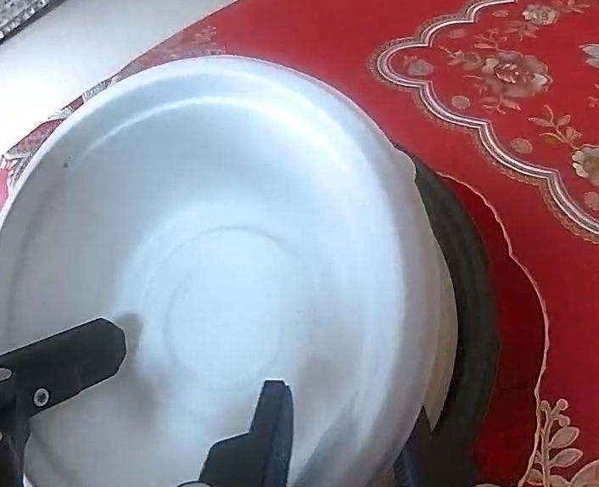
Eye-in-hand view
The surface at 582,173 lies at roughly 0.24 metres from the camera.
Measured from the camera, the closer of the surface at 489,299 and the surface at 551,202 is the surface at 489,299.
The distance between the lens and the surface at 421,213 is 0.11 metres.
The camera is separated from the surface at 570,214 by 0.23 metres.
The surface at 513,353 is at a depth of 0.15 metres.
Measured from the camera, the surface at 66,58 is 2.21 metres away.
